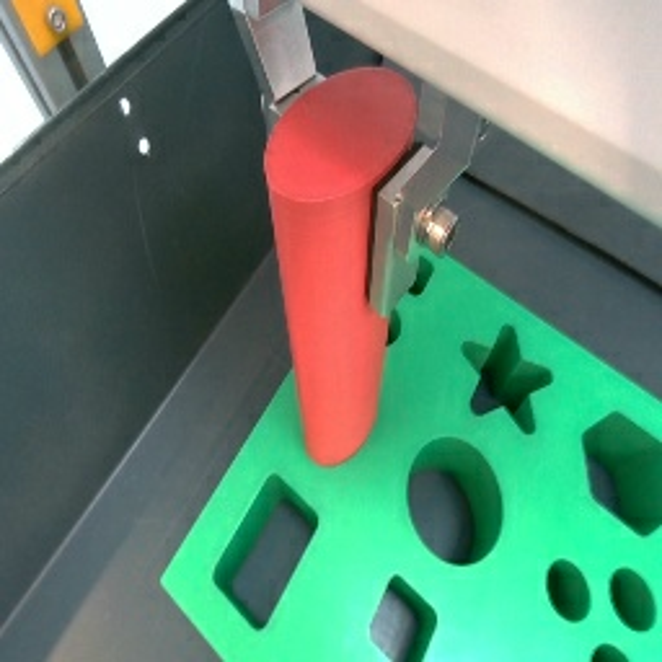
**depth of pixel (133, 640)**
approx. 24 centimetres

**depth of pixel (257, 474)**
approx. 23 centimetres

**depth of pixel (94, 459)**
approx. 27 centimetres

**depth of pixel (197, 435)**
approx. 29 centimetres

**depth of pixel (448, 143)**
approx. 10 centimetres

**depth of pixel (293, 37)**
approx. 12 centimetres

